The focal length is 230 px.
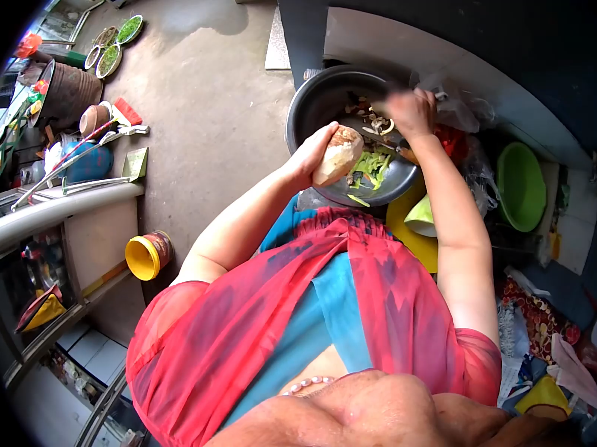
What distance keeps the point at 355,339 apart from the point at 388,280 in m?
0.08

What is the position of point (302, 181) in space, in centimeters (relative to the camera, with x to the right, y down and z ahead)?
(0.6, -6.8, 36.8)

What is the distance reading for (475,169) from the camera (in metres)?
0.57

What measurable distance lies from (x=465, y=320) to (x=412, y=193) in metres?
0.51

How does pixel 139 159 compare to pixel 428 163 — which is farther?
pixel 139 159

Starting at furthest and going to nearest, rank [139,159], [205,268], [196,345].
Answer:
[139,159] > [205,268] > [196,345]

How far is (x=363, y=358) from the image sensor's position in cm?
17.7

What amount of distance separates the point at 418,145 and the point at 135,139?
1991mm

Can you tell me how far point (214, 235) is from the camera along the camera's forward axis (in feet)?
1.13

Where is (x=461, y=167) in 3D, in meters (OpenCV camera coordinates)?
(0.517, -0.185, 0.588)

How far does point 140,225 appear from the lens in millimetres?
1586

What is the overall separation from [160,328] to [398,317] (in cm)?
23.1

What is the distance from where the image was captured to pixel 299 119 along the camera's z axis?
0.54 metres

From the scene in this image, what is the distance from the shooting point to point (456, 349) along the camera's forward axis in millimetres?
155

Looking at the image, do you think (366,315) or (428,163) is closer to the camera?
(366,315)

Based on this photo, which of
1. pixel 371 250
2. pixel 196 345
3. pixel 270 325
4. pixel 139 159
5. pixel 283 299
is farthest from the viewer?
pixel 139 159

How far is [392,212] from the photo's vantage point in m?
0.66

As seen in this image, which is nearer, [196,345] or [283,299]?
[196,345]

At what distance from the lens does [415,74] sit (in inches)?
19.38

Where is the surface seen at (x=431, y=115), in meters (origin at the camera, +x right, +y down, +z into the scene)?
(0.240, -0.204, 0.337)

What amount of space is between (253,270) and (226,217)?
0.14 meters

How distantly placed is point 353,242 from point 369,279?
63 mm

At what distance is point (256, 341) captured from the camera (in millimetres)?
177
